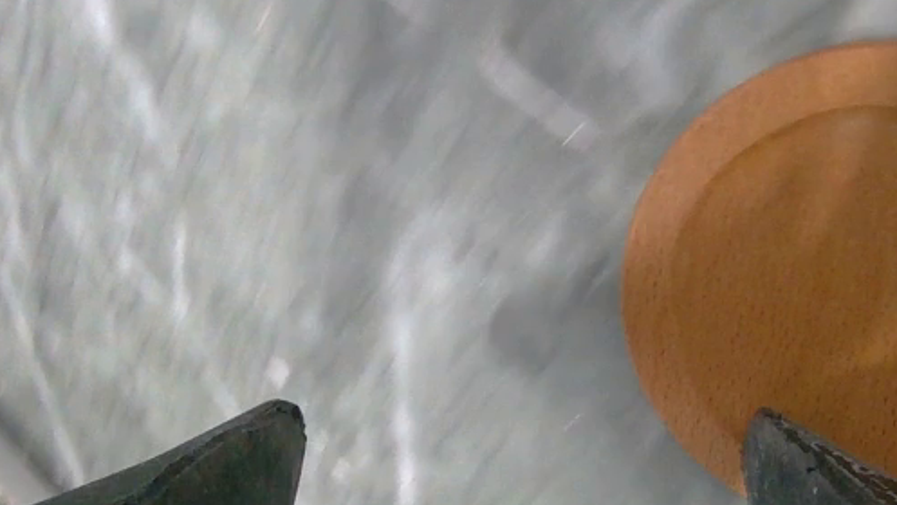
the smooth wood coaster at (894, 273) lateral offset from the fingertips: right 7 cm
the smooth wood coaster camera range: 14 cm
